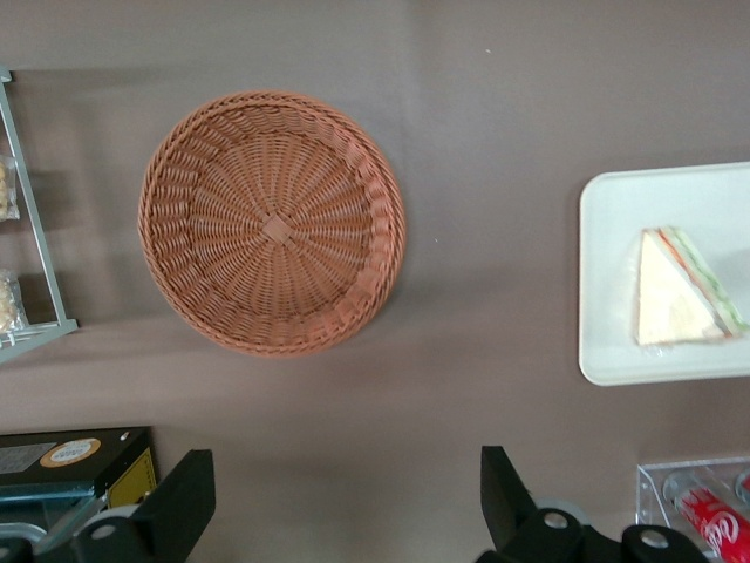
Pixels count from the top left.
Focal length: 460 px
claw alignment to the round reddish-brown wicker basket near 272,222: Left 11.3 centimeters / up 6.7 centimeters.
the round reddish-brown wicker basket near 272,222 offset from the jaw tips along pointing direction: 39.7 centimeters.
